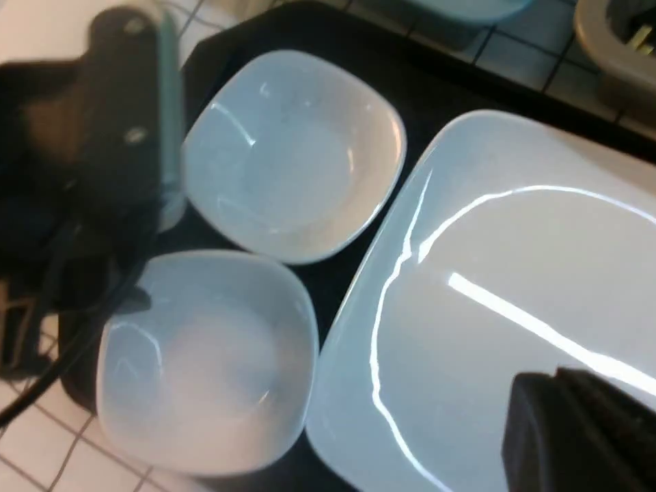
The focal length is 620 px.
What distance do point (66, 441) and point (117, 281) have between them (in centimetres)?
19.0

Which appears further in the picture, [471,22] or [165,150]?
[471,22]

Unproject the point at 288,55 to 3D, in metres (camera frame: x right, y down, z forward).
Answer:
(-0.025, -0.118, 0.387)

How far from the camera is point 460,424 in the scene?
0.344 meters

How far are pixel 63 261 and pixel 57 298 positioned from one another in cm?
1.6

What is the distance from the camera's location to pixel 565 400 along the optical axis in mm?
93

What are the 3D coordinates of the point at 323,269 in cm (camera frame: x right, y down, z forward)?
(-0.3, 1.4, 37.8)

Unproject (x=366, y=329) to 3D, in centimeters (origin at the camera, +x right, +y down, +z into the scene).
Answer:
(2.3, 4.9, 36.2)

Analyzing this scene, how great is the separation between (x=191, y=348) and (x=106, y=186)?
0.181m

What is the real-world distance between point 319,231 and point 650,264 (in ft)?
0.623

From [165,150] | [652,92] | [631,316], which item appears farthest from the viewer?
[631,316]

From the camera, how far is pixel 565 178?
1.211ft

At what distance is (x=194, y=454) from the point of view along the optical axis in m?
0.349

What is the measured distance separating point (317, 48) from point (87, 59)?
22.0cm

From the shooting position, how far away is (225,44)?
1.331 ft

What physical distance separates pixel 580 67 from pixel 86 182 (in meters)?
0.320

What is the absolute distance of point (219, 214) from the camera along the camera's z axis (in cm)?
37.7

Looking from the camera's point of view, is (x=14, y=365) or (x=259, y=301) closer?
(x=14, y=365)

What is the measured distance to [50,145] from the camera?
8.67 inches

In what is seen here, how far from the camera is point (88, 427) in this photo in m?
0.375

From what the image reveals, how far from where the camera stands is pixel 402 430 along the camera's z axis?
0.346 metres

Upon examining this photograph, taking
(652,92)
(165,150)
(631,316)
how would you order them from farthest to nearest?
1. (631,316)
2. (652,92)
3. (165,150)
